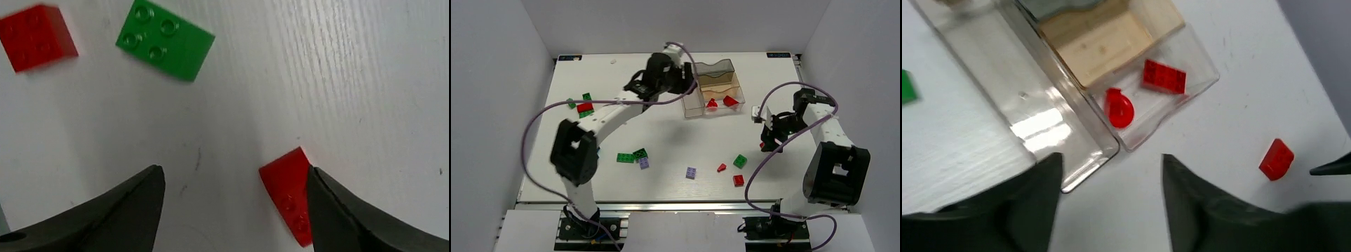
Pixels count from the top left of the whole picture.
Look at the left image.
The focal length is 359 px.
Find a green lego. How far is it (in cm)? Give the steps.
Location: (165, 37)
Opposite edges: (125, 20), (202, 61)
Apparent size = √((202 - 125)² + (61 - 20)²) = 87 px
Physical size ≈ 4.9 cm
Depth = focal length × physical size / apparent size = 359 × 4.9 / 87 = 20.2 cm
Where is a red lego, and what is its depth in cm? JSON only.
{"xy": [288, 196], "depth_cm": 22.2}
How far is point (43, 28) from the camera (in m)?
0.204
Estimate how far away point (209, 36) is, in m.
0.216
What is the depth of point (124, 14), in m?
0.217
